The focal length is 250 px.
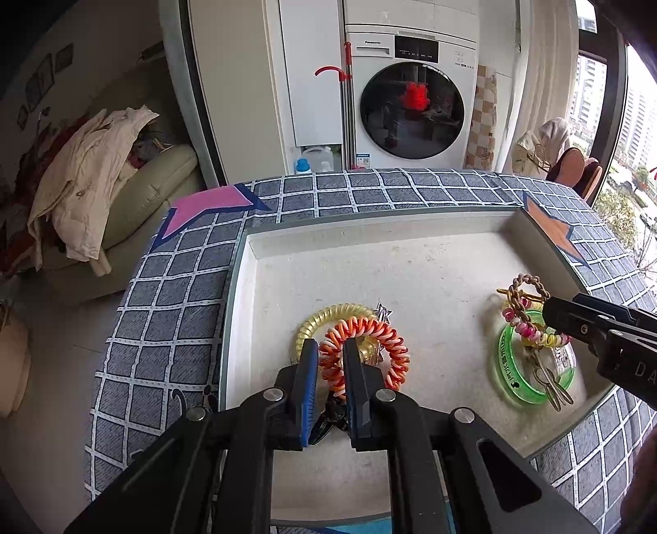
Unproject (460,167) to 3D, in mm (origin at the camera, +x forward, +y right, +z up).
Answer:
(1127, 688, 605)

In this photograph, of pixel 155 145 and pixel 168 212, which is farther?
pixel 155 145

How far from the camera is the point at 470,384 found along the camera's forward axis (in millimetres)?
141

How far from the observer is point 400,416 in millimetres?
66

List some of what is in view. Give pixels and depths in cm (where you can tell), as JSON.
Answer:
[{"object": "yellow coil", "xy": [324, 318], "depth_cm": 17.7}, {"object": "orange-and-white spiral coil band", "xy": [369, 342]}]

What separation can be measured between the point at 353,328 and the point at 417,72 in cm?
116.2

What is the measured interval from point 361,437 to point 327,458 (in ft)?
0.268

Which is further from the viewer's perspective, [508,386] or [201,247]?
[201,247]

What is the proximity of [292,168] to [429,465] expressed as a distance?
111.6 cm

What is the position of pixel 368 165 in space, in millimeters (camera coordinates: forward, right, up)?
(1145, 185, 568)

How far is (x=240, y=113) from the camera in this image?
0.705 meters

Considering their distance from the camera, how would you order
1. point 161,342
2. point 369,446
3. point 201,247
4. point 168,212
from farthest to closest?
1. point 168,212
2. point 201,247
3. point 161,342
4. point 369,446

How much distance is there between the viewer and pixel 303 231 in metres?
0.216

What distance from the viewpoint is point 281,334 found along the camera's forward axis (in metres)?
0.178

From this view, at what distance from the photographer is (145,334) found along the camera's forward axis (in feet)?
0.614

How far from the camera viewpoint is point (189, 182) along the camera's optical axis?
0.814 meters

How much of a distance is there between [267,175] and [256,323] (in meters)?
0.881

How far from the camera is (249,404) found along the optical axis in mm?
71
